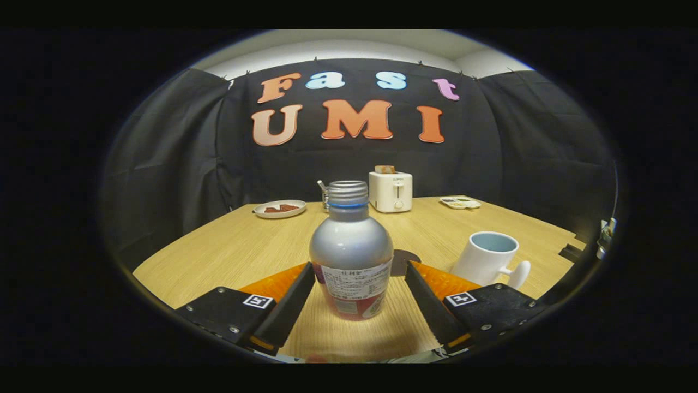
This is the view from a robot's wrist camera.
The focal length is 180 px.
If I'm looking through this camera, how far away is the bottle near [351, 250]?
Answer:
0.112 m.
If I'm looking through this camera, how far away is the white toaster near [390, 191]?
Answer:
0.540 m.
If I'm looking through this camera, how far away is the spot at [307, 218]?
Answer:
0.507 m.
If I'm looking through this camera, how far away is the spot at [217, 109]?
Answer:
0.641 m.
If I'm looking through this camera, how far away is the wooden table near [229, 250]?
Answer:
0.283 m.
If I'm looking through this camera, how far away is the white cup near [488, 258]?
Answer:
0.130 m.
